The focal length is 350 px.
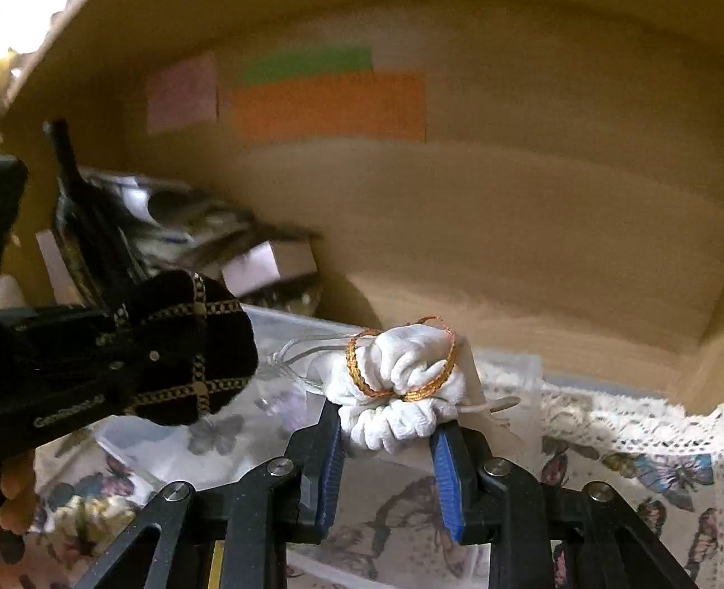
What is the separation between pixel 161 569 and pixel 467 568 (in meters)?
0.189

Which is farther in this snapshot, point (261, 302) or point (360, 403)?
point (261, 302)

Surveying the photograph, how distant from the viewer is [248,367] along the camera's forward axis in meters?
0.191

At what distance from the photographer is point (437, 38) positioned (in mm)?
221

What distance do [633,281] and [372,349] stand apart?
0.279 meters

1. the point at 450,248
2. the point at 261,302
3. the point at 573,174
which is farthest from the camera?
the point at 261,302

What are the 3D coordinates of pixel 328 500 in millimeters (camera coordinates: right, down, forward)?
(-9, 48, 70)

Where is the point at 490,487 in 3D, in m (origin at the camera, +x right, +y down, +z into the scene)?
(0.030, 0.046, 0.069)

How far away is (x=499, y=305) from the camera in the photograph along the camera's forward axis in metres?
0.316

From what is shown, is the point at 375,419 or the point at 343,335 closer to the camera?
the point at 375,419

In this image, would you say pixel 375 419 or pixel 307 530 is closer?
pixel 307 530

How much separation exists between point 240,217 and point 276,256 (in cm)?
9.4

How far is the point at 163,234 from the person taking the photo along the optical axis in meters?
0.307

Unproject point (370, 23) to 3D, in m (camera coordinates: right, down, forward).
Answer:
(0.003, -0.236, 0.232)

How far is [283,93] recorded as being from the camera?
0.971 ft

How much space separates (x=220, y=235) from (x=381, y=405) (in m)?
0.285

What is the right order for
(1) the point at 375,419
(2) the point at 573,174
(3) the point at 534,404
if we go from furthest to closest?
(2) the point at 573,174 → (3) the point at 534,404 → (1) the point at 375,419

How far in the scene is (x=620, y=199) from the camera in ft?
0.720

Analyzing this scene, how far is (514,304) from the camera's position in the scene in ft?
1.012

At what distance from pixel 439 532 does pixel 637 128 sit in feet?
1.092

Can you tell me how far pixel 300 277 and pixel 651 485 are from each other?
0.373 meters

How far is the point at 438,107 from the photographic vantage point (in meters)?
0.252

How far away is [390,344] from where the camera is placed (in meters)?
0.104
